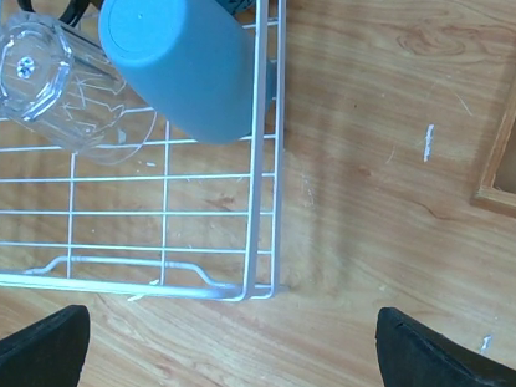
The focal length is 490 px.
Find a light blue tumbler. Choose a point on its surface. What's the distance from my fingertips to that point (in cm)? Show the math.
Where the fingertips would meet: pixel (230, 319), depth: about 14.9 cm
Light blue tumbler: pixel (184, 54), depth: about 24.2 cm
Forward = object depth - fingertip depth = 24.2 - 14.9 = 9.3 cm
Right of the fingertips: about -2.7 cm
Down from the fingertips: about -12.1 cm
Distance = sqrt(forward^2 + right^2 + down^2) = sqrt(9.3^2 + (-2.7)^2 + (-12.1)^2) = 15.5 cm
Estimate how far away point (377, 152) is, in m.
0.349
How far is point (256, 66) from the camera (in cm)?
26.4
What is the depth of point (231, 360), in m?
0.379
